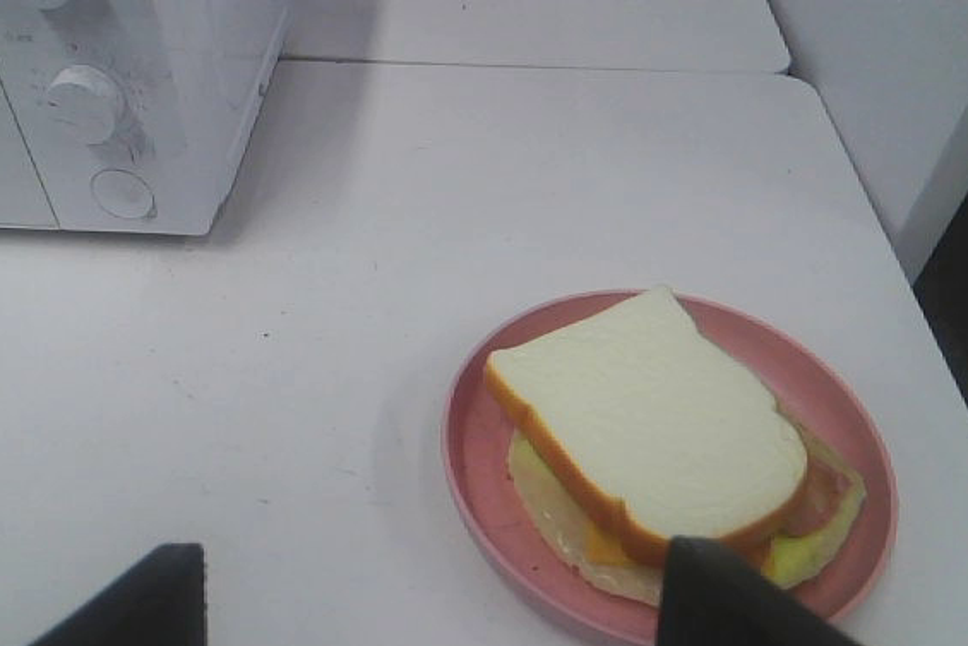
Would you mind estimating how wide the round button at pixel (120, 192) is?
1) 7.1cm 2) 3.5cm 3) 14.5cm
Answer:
2) 3.5cm
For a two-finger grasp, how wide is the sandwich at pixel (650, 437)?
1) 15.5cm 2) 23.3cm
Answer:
1) 15.5cm
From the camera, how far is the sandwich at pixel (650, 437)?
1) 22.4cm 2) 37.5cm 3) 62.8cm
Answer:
2) 37.5cm
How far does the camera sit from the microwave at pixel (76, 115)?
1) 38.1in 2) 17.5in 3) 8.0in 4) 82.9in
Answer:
2) 17.5in
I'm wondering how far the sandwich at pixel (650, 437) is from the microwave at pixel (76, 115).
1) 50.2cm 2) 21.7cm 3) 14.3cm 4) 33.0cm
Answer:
4) 33.0cm
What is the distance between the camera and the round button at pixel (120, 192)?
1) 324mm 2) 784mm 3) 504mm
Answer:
3) 504mm
